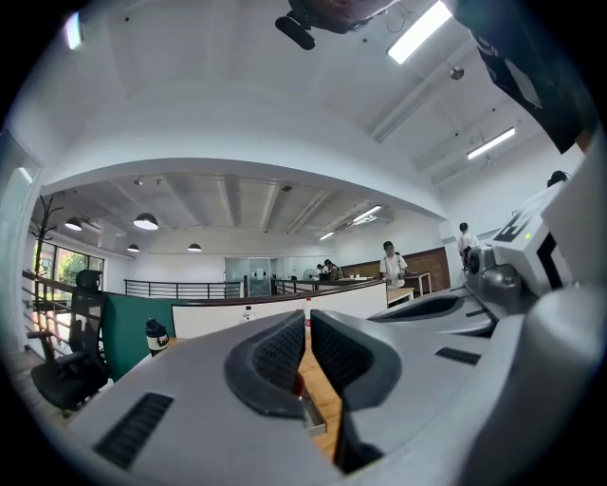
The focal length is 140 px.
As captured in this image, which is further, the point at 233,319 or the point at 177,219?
the point at 177,219

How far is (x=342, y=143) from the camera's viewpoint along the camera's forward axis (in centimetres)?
172.7

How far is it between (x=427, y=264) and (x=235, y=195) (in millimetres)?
6350

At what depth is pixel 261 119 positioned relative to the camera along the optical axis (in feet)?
4.383

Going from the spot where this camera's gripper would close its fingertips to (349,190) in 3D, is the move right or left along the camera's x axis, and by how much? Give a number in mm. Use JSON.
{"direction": "right", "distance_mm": 563}

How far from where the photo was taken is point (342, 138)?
5.803 feet

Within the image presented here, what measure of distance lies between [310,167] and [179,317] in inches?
64.20

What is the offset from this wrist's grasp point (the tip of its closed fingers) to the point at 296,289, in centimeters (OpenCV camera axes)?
(-21.5, 127.9, 379.8)

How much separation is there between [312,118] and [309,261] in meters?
5.031

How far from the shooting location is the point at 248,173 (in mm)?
1262

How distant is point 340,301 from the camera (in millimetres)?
1059

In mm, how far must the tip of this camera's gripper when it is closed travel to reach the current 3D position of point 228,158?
1397

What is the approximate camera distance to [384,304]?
1249mm

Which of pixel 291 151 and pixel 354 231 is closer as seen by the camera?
pixel 291 151

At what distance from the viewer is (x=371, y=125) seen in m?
2.029

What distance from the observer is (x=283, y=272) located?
5.825 metres

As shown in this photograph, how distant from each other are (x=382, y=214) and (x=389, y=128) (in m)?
3.212

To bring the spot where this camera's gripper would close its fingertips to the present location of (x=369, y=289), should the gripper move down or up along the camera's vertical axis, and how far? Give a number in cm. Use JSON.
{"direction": "down", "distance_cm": 38.5}

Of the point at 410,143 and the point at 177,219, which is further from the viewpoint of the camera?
the point at 177,219

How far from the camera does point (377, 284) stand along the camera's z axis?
1250mm

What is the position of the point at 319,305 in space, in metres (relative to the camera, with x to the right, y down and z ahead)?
(0.111, 0.461, 0.987)

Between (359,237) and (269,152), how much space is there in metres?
5.222

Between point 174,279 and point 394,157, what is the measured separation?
318.69 inches

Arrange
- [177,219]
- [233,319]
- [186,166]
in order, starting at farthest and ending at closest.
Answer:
[177,219]
[186,166]
[233,319]

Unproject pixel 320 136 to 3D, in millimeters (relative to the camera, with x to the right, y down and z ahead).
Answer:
(209, -1351, 1595)

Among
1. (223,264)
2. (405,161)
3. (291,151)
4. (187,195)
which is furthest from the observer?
(223,264)

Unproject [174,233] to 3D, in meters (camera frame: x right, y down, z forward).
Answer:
(-5.399, -0.359, 4.843)
